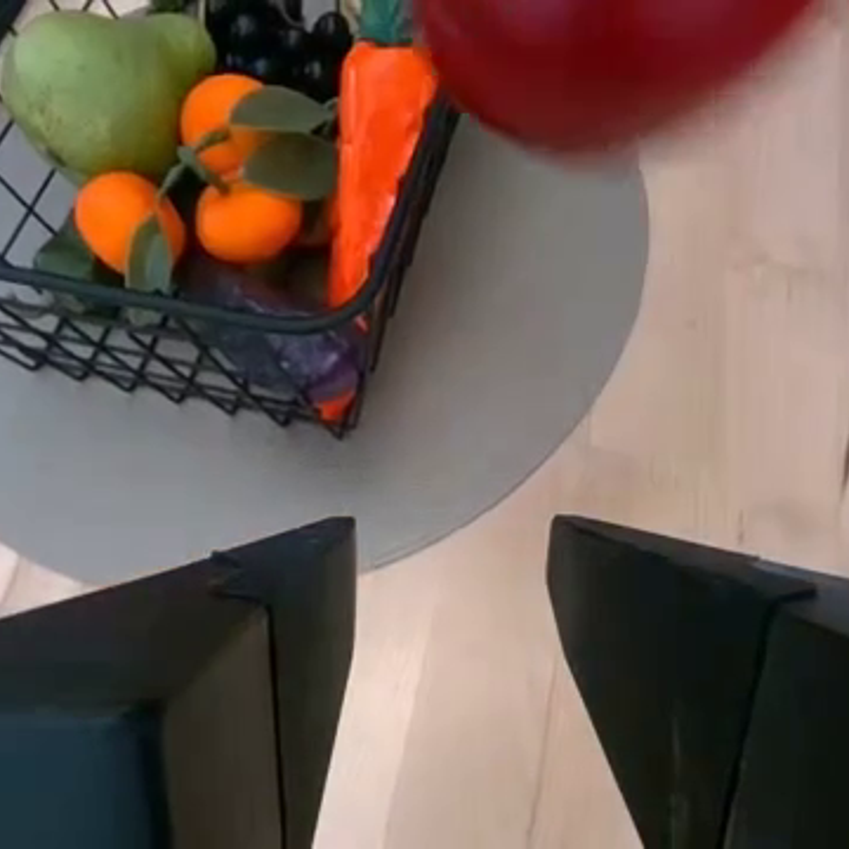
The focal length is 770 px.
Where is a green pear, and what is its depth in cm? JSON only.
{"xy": [88, 83], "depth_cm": 30.9}
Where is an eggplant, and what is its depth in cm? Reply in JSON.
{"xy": [293, 364], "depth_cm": 27.6}
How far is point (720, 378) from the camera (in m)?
0.341
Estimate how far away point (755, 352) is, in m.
0.347
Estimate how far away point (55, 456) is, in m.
0.345
